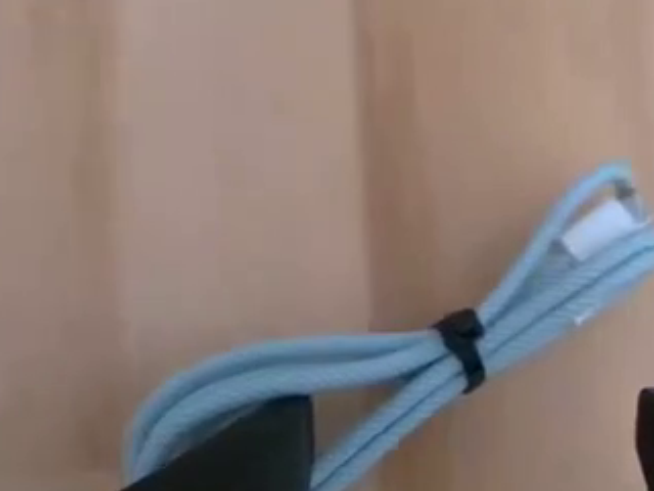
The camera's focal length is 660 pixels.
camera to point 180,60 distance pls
~5.4 in.

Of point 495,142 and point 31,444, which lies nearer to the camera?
Point 31,444.

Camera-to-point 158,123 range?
~5.2 in.

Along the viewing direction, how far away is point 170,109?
~5.3 in.

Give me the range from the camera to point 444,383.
~4.4 in.

